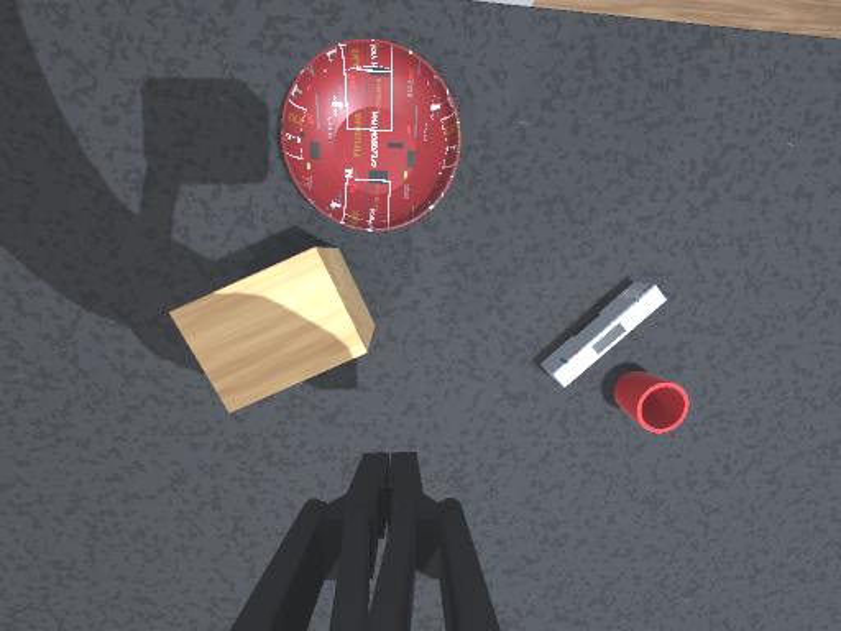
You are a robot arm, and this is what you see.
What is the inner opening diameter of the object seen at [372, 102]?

96mm

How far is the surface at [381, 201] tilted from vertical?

66 deg

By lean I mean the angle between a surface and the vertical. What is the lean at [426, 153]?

64 deg

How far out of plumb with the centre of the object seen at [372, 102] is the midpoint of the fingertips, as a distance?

160mm

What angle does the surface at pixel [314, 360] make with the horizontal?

0 deg

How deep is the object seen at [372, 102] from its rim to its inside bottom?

23mm

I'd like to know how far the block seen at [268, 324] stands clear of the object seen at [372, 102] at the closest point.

15mm

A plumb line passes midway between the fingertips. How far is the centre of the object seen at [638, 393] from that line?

179mm

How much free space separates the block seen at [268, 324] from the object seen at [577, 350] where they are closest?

121mm

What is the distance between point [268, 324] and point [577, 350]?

189mm

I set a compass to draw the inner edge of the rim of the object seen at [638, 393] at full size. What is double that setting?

30mm

